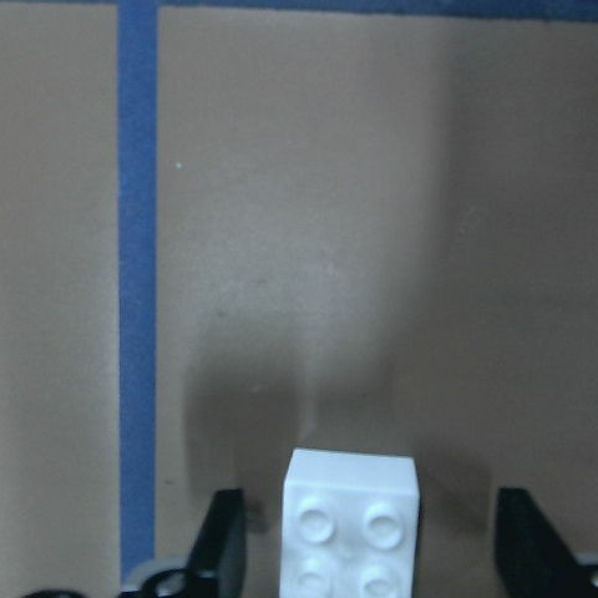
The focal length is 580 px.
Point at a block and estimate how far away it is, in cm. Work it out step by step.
Position in the image: (350, 503)
Edge pixels: (283, 522), (416, 529)
Span in the image = sqrt((416 - 283)^2 + (529 - 522)^2) = 133 px
True span: about 3.2 cm
Distance from the camera = focal length * true span / span in the image = 580 * 3.2 / 133 = 14.0 cm
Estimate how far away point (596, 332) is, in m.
0.146
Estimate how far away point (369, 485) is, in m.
0.139
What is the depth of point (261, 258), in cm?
14.9
